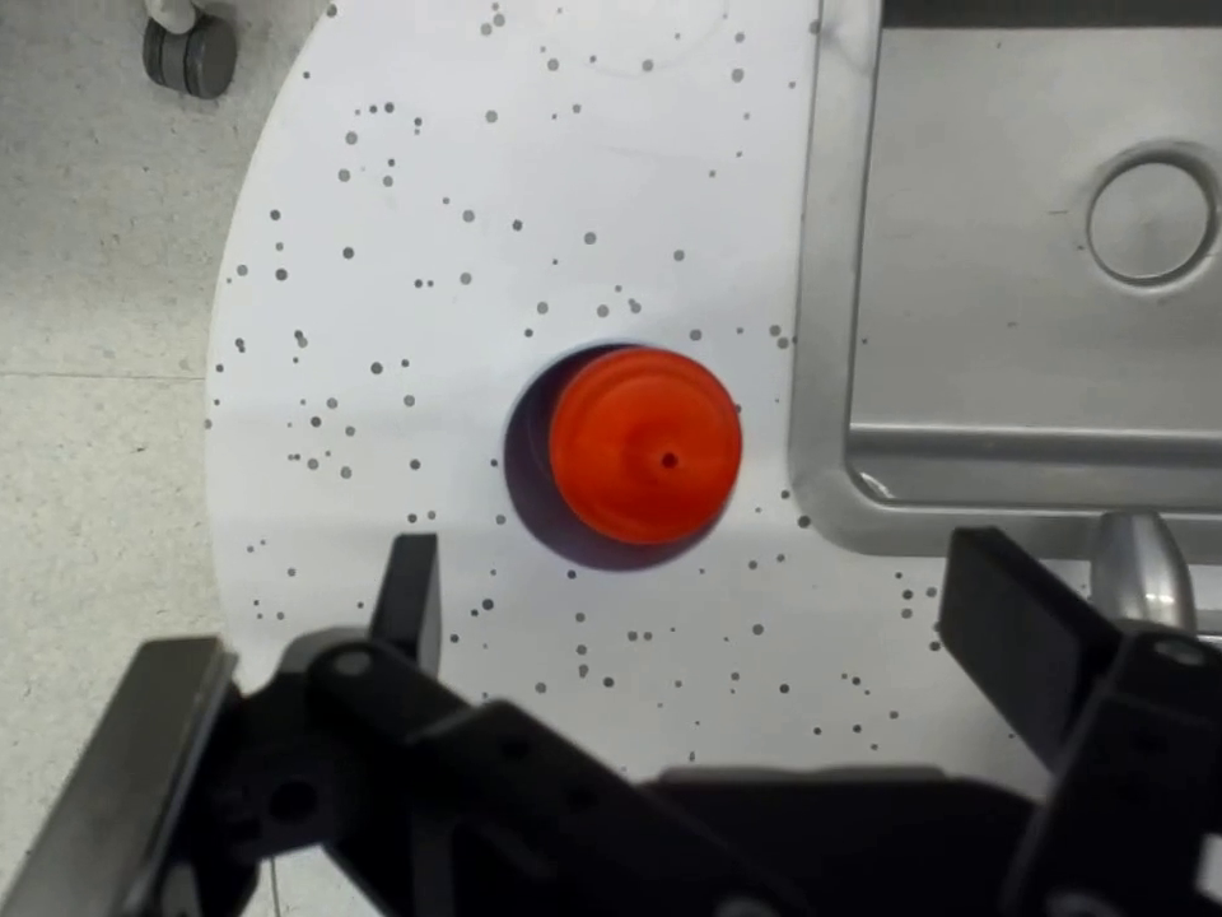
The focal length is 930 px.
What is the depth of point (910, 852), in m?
0.086
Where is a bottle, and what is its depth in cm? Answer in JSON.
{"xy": [644, 446], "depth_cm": 15.5}
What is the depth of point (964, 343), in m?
0.303
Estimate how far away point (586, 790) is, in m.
0.085
